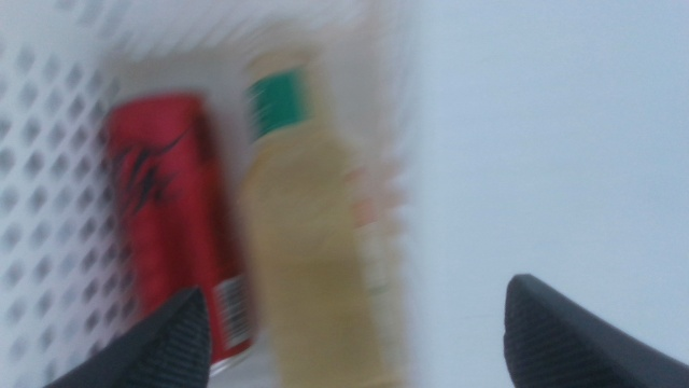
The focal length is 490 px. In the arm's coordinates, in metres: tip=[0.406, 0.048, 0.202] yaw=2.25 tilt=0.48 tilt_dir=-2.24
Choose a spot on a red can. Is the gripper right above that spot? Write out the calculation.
Red can: pixel (178, 225)
Going straight down, the gripper lands at: (391, 266)
Error right in the picture ≈ -0.099 m
Error up in the picture ≈ 0.029 m
Picture right, in the arm's axes = (cos(yaw), sin(yaw)) = (cos(2.25), sin(2.25)) = (-0.628, 0.778)
Picture up, in the arm's axes = (-sin(yaw), cos(yaw)) = (-0.778, -0.628)
Move = error right × picture right + error up × picture up = -0.099 × (-0.628, 0.778) + 0.029 × (-0.778, -0.628) = (0.040, -0.095) m
Target = tip + move = (0.406, 0.048) + (0.040, -0.095) = (0.446, -0.047) m
Distance to move = √(0.040² + (-0.095)²) = 0.103 m
Lined up (within 0.02 m)? 0.103 ≥ 0.02, so no
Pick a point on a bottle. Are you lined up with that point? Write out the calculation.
Bottle: pixel (328, 319)
Going straight down, the gripper lands at: (391, 266)
Error right in the picture ≈ -0.029 m
Error up in the picture ≈ -0.019 m
Picture right, in the arm's axes = (cos(yaw), sin(yaw)) = (cos(2.25), sin(2.25)) = (-0.628, 0.778)
Picture up, in the arm's axes = (-sin(yaw), cos(yaw)) = (-0.778, -0.628)
Move = error right × picture right + error up × picture up = -0.029 × (-0.628, 0.778) + (-0.019) × (-0.778, -0.628) = (0.033, -0.011) m
Target = tip + move = (0.406, 0.048) + (0.033, -0.011) = (0.439, 0.037) m
Distance to move = √(0.033² + (-0.011)²) = 0.035 m
Lined up (within 0.02 m)? 0.035 ≥ 0.02, so no
